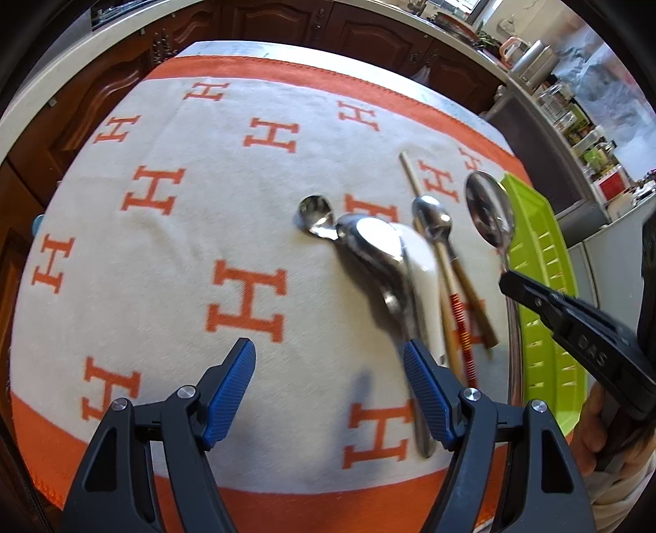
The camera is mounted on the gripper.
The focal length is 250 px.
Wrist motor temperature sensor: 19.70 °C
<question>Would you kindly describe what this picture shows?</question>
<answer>A robot gripper faces a kitchen surface covered with an orange-and-cream cloth, on which several spoons and other utensils lie beside a green plastic basket, while a person's hand holds a black device at the right.</answer>
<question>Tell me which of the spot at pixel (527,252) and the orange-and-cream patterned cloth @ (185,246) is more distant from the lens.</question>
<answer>the spot at pixel (527,252)</answer>
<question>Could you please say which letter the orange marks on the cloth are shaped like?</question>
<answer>The letter H</answer>
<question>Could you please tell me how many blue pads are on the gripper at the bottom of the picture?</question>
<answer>Two</answer>
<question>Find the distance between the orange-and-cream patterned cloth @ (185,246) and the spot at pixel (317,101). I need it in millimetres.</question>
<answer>~212 millimetres</answer>
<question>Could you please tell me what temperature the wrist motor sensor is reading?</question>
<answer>The wrist motor temperature sensor reads 19.70 °C.</answer>
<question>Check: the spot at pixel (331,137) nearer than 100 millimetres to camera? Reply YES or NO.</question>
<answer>NO</answer>
